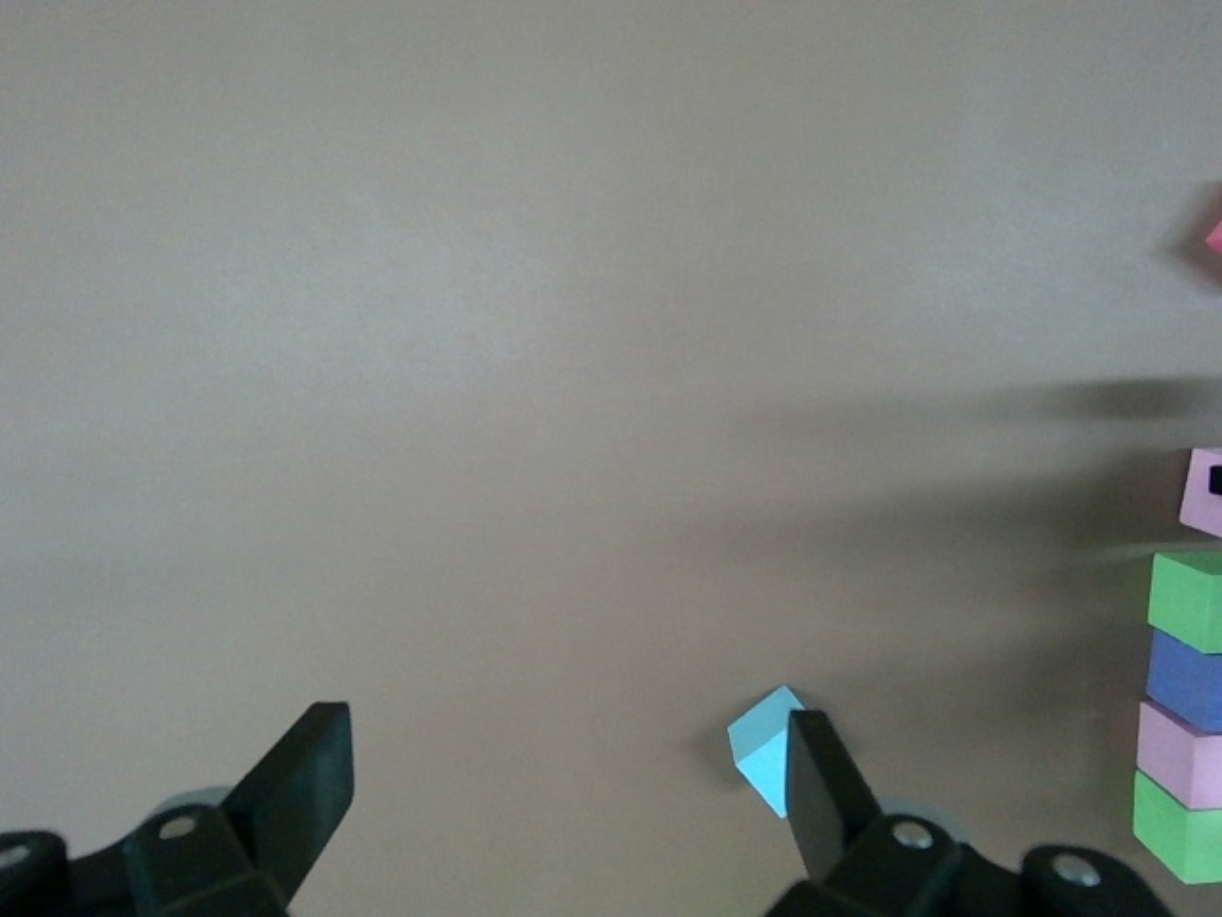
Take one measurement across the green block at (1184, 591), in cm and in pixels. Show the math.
Physical span ≈ 6.8 cm
Edges: (1184, 553), (1184, 642)
Span in the image = 642 − 553 = 89 px
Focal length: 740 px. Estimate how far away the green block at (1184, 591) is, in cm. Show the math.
Distance = focal length × physical span ÷ span in the image = 740 × 6.8 ÷ 89 = 56.5 cm
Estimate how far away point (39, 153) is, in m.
0.563
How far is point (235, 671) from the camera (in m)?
0.625
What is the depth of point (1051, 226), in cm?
55.2
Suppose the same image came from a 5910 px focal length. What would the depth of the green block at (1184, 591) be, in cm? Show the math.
Distance = focal length × physical span ÷ span in the image = 5910 × 6.8 ÷ 89 = 451.6 cm
